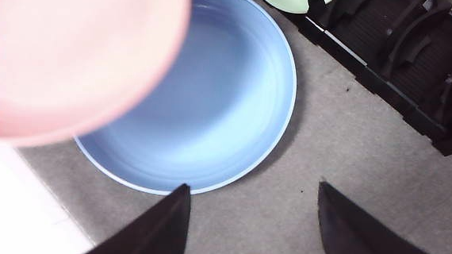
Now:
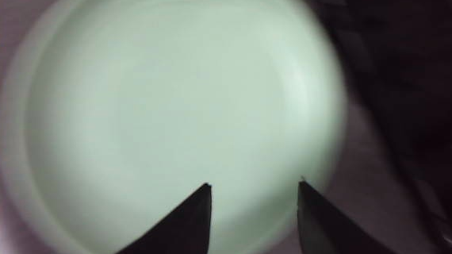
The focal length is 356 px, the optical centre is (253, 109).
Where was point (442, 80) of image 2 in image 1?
[385, 7]
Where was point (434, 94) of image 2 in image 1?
[381, 19]
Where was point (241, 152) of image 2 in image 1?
[235, 103]
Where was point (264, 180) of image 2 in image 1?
[259, 118]
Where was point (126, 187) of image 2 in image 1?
[153, 149]
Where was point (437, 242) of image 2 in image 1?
[426, 133]
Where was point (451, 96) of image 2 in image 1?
[396, 16]
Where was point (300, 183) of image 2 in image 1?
on the gripper
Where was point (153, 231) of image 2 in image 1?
on the gripper
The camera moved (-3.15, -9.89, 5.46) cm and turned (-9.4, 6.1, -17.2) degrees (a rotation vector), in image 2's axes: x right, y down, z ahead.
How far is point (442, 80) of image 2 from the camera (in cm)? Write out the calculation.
In image 1: (385, 7)
Lens distortion: small
Corrected for the turn = (385, 7) rotated by (9.4, -6.1, 17.2) degrees = (382, -14)
Disparity in y = -14 - 80 = -94 px
Pixels from centre = -14 - 109 = -123 px
Depth = (focal length * move down - pixels from centre * move ahead) / disparity = (356 * (-9.89) - (-123) * 5.46) / (-94) = (-3520.84 - (-671.58)) / (-94) = -2849.26 / (-94) = 30.3 cm
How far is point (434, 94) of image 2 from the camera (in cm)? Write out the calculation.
In image 1: (381, 19)
Lens distortion: small
Corrected for the turn = (381, 19) rotated by (9.4, -6.1, 17.2) degrees = (375, -3)
Disparity in y = -3 - 94 = -97 px
Pixels from centre = -3 - 109 = -112 px
Depth = (focal length * move down - pixels from centre * move ahead) / disparity = (356 * (-9.89) - (-112) * 5.46) / (-97) = (-3520.84 - (-611.52)) / (-97) = -2909.32 / (-97) = 30.0 cm
